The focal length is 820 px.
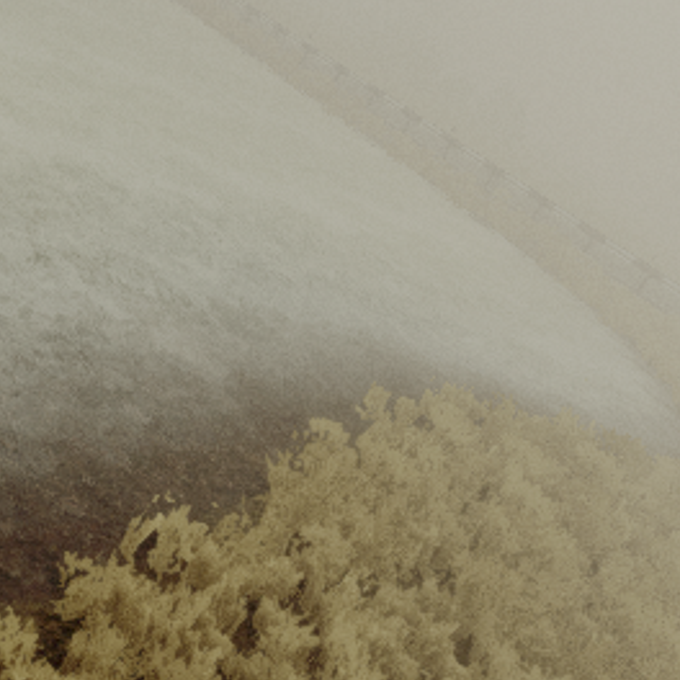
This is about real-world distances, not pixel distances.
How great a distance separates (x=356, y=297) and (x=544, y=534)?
585 centimetres

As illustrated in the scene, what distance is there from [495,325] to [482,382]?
367 centimetres

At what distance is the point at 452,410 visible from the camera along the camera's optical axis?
11.0 meters

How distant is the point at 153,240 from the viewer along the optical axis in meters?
11.2

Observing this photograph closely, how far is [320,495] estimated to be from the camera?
733cm

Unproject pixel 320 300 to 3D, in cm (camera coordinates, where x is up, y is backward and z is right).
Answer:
(67, -1272, -32)

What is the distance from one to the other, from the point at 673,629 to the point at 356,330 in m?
5.37

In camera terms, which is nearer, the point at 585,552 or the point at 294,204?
the point at 585,552

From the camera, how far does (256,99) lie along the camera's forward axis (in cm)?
2528

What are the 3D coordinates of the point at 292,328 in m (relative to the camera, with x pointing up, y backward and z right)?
(0.21, -11.20, -0.66)

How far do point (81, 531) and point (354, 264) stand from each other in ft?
32.5

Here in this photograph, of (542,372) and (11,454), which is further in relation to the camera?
(542,372)

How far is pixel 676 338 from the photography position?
22.0 m

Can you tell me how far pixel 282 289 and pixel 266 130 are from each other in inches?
437

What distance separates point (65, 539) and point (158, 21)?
26.0 metres

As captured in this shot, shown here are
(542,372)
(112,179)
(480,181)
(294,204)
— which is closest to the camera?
(112,179)

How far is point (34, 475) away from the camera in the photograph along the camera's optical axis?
20.6 ft

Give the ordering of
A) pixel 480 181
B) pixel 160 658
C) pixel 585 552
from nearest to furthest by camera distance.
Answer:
pixel 160 658 → pixel 585 552 → pixel 480 181

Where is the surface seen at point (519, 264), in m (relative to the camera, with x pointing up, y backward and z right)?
(2.25, -23.49, 4.83)

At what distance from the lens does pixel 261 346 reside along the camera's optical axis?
10223mm

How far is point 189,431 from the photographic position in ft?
25.8

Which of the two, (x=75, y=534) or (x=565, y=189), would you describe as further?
(x=565, y=189)
